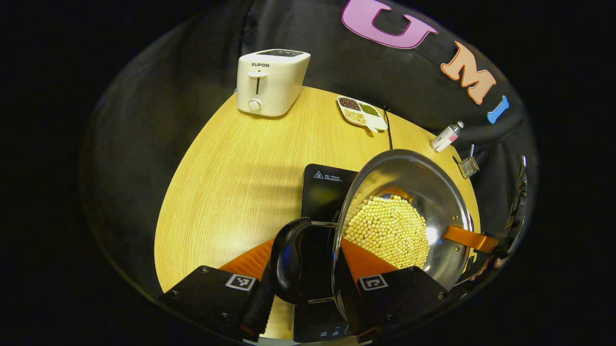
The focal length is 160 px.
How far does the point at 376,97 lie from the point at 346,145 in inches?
14.26

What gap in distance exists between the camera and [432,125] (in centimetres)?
52.8

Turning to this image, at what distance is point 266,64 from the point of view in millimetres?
192

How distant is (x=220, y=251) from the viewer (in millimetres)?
166

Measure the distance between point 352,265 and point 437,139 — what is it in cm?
65.5

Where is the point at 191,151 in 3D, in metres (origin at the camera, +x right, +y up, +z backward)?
(-0.229, 0.056, -0.235)

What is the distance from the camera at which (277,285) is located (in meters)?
0.071

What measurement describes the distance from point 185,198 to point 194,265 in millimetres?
122

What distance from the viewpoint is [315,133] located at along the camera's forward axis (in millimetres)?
332

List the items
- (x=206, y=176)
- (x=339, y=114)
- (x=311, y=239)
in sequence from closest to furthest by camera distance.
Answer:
(x=311, y=239)
(x=206, y=176)
(x=339, y=114)

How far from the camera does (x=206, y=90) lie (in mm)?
316

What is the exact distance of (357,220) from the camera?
0.581 ft

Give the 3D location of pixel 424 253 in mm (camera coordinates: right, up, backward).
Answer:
(188, -141, -163)

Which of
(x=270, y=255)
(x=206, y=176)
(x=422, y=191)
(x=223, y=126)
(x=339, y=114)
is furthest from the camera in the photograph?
(x=339, y=114)

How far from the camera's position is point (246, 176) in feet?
0.786

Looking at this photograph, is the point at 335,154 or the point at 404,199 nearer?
the point at 404,199

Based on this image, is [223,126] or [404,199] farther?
[223,126]

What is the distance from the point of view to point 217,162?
0.784 ft

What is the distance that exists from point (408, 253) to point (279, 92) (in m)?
0.386

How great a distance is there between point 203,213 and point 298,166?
185 millimetres

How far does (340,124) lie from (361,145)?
0.088 meters

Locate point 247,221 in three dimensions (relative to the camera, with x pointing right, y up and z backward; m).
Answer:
(-0.087, -0.075, -0.202)

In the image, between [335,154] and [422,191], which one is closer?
[422,191]
